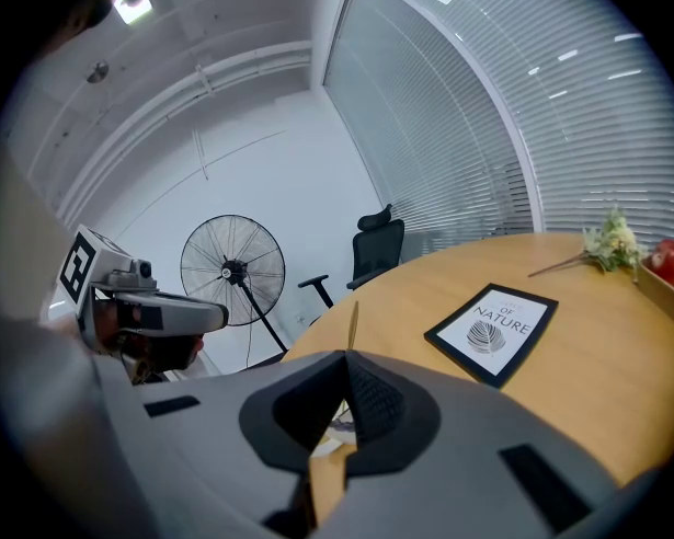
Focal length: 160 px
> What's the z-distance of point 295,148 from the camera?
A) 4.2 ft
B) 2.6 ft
A
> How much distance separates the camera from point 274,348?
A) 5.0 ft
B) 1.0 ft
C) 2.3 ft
A
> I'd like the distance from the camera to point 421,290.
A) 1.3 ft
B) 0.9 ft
A
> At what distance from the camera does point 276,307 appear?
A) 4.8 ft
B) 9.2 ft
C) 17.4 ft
A
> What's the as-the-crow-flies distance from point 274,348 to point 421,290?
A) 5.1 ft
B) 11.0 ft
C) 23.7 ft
A
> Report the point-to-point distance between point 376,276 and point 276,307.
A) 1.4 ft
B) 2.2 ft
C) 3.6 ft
C
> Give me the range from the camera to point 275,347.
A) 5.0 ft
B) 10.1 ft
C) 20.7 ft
A
